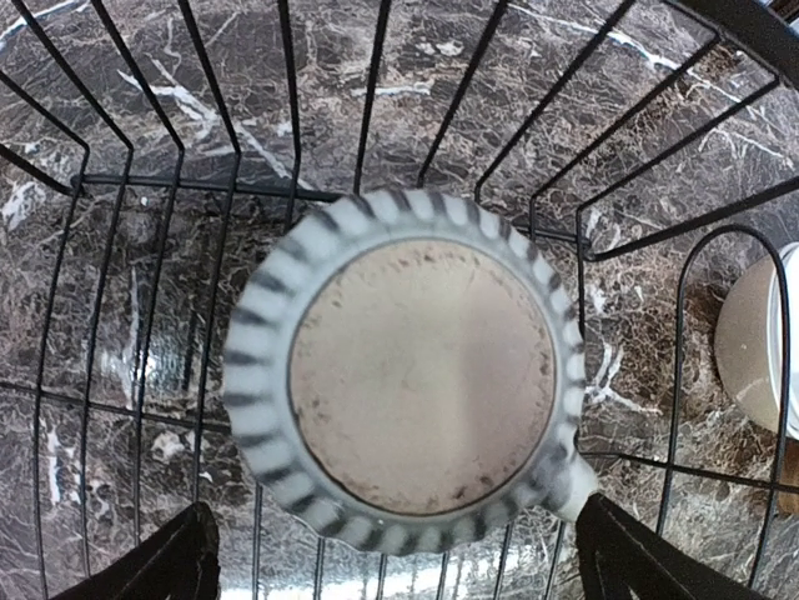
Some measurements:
the 3d offset from hand to the grey-striped mug at 417,383 in hand frame
Round it.
Answer: right: 0.00 m, up: 0.04 m and forward: 0.01 m
